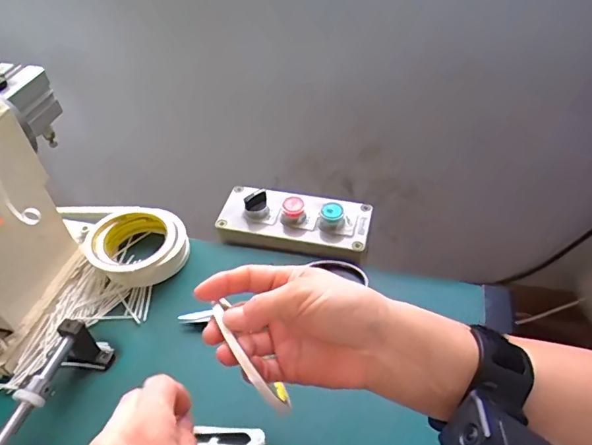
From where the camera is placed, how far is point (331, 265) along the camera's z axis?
1.647 ft

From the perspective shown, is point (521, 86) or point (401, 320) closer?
point (401, 320)

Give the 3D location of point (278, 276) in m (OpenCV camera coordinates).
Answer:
(-0.012, 0.036, 0.313)

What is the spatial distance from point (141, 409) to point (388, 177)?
984 millimetres

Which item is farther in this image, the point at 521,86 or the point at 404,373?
the point at 521,86

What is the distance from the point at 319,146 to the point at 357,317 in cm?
91.9

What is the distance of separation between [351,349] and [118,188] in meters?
1.314

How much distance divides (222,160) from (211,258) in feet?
2.788

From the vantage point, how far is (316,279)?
0.287m

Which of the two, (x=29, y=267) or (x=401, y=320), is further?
(x=29, y=267)

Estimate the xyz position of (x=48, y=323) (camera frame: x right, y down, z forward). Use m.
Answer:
(-0.247, 0.101, 0.460)

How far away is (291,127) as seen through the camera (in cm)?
119.4

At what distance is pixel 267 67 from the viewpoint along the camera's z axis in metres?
1.046

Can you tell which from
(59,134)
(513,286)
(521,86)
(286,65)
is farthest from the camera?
(513,286)

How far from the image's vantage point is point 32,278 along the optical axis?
465 millimetres

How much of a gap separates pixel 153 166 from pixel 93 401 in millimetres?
1059

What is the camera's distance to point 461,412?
0.820 ft

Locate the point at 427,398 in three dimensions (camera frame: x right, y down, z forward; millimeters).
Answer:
(79, 106, 277)

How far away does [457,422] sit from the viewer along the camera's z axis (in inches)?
9.77

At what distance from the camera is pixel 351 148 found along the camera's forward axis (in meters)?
1.105

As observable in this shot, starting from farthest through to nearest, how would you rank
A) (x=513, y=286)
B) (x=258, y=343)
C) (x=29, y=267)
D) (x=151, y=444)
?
(x=513, y=286)
(x=29, y=267)
(x=258, y=343)
(x=151, y=444)

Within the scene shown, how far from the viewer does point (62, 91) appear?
1233 millimetres

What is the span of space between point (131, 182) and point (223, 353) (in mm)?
1262
